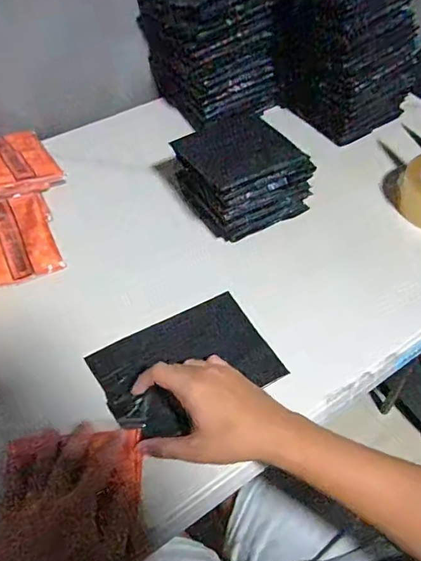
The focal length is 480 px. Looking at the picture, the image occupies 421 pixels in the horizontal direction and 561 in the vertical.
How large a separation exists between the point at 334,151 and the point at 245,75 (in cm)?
18.3

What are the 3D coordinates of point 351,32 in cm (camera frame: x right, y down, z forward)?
(20.9, -35.8, 73.3)

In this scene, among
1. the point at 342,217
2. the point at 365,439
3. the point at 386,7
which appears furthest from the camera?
the point at 365,439

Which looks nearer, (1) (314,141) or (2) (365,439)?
(1) (314,141)

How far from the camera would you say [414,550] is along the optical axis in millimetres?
376

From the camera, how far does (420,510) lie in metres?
0.39

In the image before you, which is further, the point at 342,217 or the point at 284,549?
the point at 342,217

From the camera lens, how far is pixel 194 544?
626 mm

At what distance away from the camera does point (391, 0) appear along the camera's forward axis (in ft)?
2.23

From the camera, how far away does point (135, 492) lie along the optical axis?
437 millimetres

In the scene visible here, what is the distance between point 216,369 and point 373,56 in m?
0.54

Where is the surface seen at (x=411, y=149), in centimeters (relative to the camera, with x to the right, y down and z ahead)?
(30.2, -19.3, 71.6)

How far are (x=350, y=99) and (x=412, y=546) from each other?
64.5 cm

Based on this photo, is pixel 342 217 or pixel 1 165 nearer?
pixel 1 165

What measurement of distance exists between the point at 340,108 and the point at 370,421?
0.86 metres

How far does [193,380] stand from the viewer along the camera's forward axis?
1.466 feet

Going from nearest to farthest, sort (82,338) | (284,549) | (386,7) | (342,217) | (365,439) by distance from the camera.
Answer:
(284,549), (82,338), (386,7), (342,217), (365,439)

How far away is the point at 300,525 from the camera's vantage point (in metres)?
0.56

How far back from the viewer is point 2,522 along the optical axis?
1.307 ft

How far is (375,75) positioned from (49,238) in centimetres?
52.5

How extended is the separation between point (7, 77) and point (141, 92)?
0.20 meters

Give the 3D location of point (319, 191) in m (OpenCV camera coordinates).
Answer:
(0.191, -0.150, 0.836)

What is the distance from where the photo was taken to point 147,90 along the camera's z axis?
84.7 centimetres
